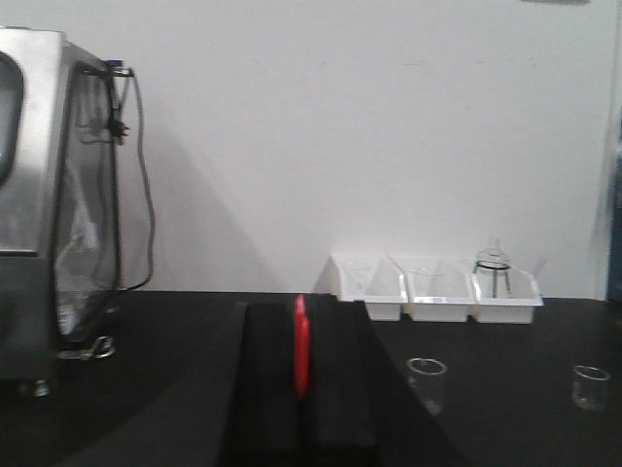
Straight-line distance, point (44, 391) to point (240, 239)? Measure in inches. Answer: 24.2 in
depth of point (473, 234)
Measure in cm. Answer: 133.1 cm
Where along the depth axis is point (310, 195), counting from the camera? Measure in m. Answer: 1.284 m
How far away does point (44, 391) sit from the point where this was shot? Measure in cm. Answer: 76.7 cm
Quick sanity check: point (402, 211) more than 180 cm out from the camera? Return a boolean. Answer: False
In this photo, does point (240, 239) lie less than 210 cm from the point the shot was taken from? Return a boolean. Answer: True
